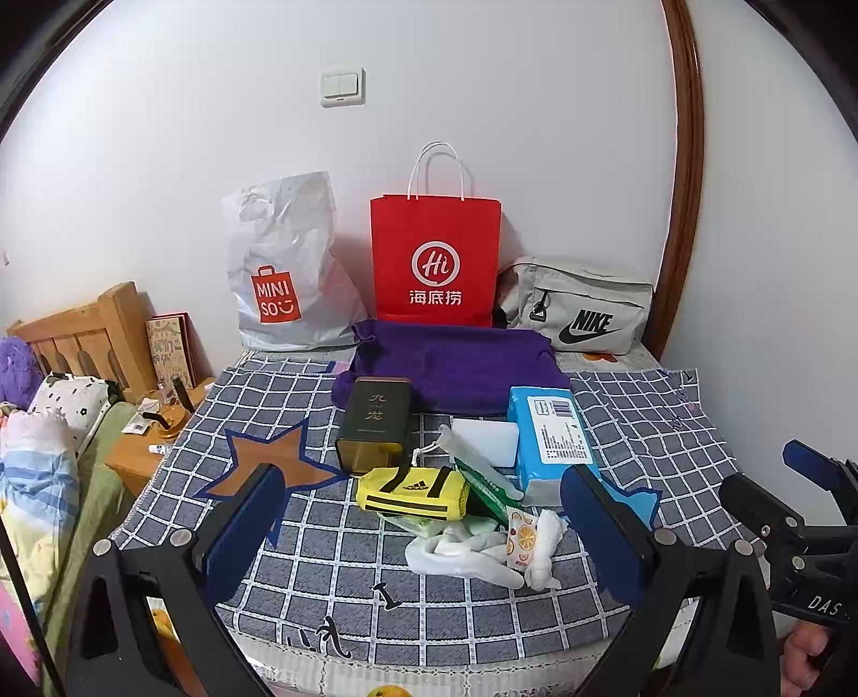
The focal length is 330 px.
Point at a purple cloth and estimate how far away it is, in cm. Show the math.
Pixel: (460, 369)
Edge pixels: (352, 363), (564, 375)
Size in the image = sqrt((564 - 352)^2 + (375 - 363)^2) = 212 px
Real size: about 34.5 cm
Distance from the camera = focal length * real size / size in the image = 330 * 34.5 / 212 = 53.7 cm
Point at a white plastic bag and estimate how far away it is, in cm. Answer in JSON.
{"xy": [296, 298], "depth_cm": 51.1}
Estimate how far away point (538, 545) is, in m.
0.280
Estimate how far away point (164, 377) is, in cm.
75.2
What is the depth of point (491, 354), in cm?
59.8
